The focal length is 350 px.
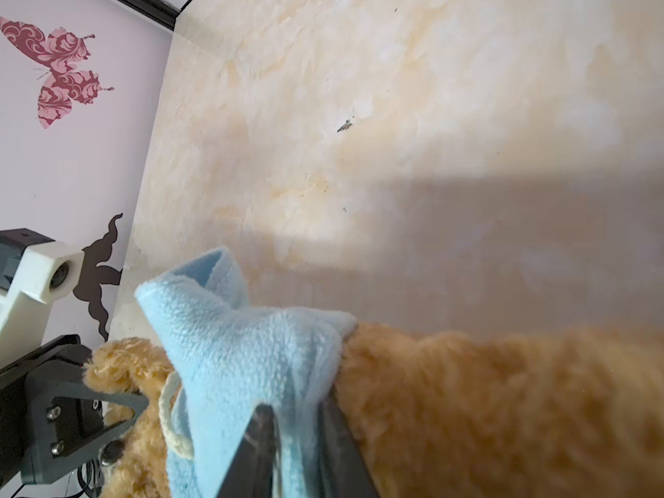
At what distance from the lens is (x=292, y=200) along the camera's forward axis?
0.279m

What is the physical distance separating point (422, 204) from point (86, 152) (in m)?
0.683

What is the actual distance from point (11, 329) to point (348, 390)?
227 mm

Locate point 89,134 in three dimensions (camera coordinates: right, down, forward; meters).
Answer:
(-0.471, -0.207, 0.606)

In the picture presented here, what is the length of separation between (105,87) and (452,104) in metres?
0.701

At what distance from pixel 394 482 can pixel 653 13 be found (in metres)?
0.180

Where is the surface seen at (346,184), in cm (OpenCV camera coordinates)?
(0.9, -4.3, 23.9)

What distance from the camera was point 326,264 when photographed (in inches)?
9.52

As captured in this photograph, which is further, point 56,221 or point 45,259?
point 56,221

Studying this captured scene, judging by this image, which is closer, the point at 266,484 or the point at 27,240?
the point at 266,484

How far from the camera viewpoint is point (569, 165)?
15.2cm

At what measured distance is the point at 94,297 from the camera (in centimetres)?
65.1

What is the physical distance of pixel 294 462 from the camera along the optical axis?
0.282 feet

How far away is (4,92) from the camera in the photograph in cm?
51.2

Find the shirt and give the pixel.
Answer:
(241, 346)

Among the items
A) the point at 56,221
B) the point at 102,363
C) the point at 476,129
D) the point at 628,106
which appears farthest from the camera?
the point at 56,221

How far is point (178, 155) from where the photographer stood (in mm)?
492

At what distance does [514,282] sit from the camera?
161 millimetres
